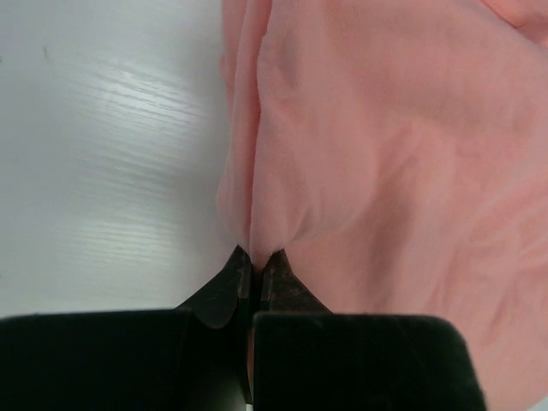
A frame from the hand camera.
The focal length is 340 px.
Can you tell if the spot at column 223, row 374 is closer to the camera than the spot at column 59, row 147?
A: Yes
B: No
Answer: A: Yes
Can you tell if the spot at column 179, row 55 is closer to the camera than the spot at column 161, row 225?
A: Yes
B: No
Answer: A: Yes
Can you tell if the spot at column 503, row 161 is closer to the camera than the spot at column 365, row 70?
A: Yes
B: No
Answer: B: No
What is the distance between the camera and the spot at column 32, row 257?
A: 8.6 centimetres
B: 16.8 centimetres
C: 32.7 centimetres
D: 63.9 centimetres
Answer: B: 16.8 centimetres
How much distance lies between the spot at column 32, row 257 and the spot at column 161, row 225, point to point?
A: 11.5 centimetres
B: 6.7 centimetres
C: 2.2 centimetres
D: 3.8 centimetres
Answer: B: 6.7 centimetres
